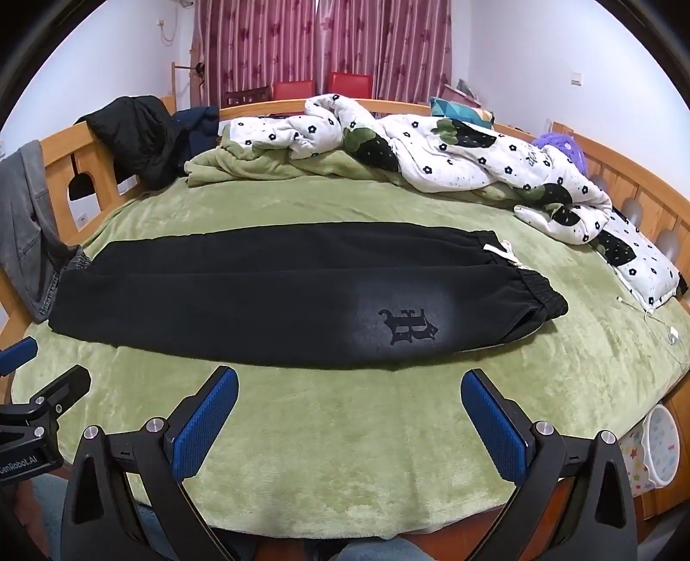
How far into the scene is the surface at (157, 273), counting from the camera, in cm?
40.8 cm
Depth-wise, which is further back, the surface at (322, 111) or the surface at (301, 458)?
the surface at (322, 111)
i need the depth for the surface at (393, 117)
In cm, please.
76.0 cm
